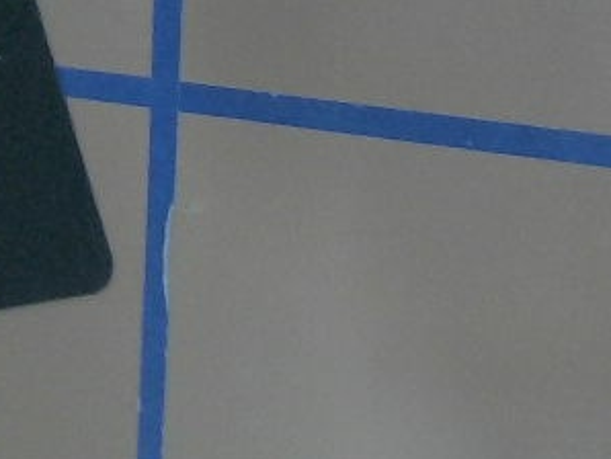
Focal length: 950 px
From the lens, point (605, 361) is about 29cm away.
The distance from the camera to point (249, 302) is 33cm.
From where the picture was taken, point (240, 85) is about 31cm away.
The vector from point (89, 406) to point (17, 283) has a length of 5cm.
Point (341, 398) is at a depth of 33cm.
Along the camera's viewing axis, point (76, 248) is 34cm out.
